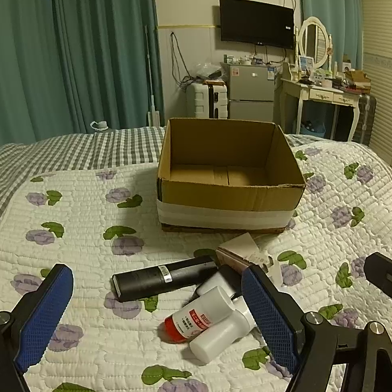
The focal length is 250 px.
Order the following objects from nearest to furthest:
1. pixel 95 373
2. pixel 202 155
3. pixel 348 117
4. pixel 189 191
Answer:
pixel 95 373 < pixel 189 191 < pixel 202 155 < pixel 348 117

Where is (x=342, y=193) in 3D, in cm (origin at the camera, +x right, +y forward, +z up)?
(29.4, 42.8, 0.6)

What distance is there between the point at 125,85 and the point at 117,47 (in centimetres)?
39.4

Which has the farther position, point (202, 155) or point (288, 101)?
point (288, 101)

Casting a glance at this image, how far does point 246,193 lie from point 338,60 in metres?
2.615

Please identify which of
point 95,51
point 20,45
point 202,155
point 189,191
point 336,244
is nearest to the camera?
point 189,191

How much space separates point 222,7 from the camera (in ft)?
5.616

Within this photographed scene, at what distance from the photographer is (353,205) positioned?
1.328 feet

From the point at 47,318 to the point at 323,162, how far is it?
0.554 meters

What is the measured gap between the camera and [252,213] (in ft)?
1.183

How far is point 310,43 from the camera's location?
191.1 cm

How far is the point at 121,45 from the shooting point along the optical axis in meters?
1.882

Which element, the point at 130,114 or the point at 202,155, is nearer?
the point at 202,155

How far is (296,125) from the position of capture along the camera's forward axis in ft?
6.657

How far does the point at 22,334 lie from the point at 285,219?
382 mm

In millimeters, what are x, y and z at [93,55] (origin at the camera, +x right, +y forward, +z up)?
(-903, 1890, 1325)

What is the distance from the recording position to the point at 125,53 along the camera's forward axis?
1940 mm

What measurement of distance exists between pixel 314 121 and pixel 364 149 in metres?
2.039

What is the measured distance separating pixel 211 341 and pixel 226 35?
90.45 inches

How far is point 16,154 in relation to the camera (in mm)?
582

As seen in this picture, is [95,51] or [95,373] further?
[95,51]

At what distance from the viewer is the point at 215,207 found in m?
0.353

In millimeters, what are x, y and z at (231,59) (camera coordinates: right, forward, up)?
(338, 1876, 1159)
